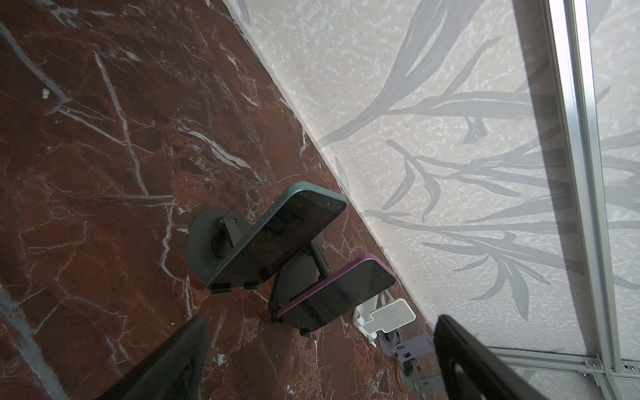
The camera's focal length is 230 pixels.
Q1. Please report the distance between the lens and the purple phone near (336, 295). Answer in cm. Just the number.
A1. 28.6

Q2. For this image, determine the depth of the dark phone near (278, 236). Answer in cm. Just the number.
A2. 20.7

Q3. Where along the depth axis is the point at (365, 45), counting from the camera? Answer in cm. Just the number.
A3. 38.7

